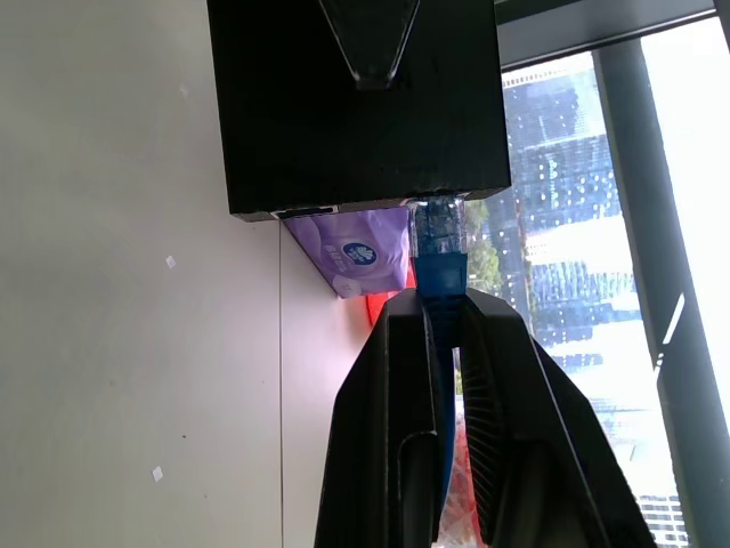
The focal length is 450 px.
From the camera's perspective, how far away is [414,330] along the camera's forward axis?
0.252 feet

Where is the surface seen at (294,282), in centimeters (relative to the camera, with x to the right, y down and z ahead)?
(-5.4, 0.8, 38.3)

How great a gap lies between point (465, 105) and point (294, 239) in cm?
32.0

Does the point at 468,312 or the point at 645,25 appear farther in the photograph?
the point at 645,25

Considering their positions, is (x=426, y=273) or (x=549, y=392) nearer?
(x=549, y=392)

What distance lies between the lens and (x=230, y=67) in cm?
8.1

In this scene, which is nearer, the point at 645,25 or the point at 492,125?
the point at 492,125

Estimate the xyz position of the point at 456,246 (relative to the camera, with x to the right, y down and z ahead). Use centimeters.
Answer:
(1.9, -0.5, 8.6)

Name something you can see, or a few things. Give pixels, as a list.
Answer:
- blue Ethernet cable (439, 267)

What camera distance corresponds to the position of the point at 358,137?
0.081 m

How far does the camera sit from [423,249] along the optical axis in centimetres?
8.7

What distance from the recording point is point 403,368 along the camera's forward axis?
0.069 meters

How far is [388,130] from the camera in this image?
0.267ft

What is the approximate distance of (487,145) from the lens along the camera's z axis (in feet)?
0.270

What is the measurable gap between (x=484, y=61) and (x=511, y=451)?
0.067m

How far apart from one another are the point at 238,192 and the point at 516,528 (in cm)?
7.0

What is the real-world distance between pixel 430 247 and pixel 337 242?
1.000ft

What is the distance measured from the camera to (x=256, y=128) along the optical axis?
81mm
